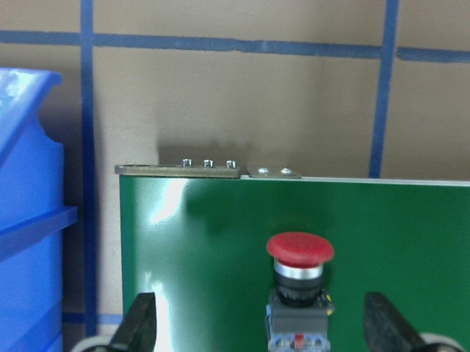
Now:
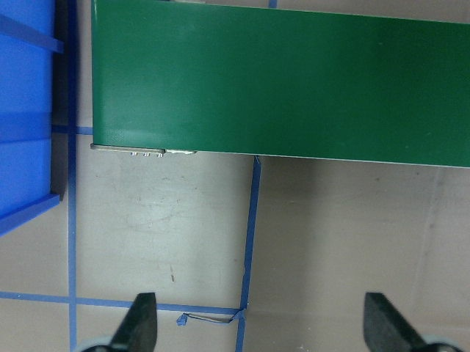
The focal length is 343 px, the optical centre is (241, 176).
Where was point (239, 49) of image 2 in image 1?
[343, 239]
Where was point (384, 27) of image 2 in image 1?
out of view
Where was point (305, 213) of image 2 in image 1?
out of view
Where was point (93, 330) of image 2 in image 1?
out of view
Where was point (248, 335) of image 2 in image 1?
out of view
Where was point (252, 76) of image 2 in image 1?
[363, 277]
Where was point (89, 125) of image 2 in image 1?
[115, 312]
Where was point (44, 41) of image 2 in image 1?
[50, 225]
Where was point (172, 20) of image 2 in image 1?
[241, 204]
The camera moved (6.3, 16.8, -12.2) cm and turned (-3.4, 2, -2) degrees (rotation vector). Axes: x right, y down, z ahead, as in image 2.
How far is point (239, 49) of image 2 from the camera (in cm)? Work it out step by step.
In image 1: (343, 239)
Lens distortion: small
With the camera's turn undone = (343, 239) rotated by (3.4, -2, 2) degrees = (327, 221)
Parallax in y = 221 - 49 = 172 px
Pixels from centre = 221 - 176 = 45 px
Depth = (focal length * move down - pixels from centre * move ahead) / parallax = (343 * 16.8 - 45 * (-12.2)) / 172 = (5762.4 - (-549)) / 172 = 6311.4 / 172 = 36.7 cm
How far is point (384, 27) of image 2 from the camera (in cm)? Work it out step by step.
In image 1: out of view, so can't triangulate
Estimated depth ~ 36.8 cm
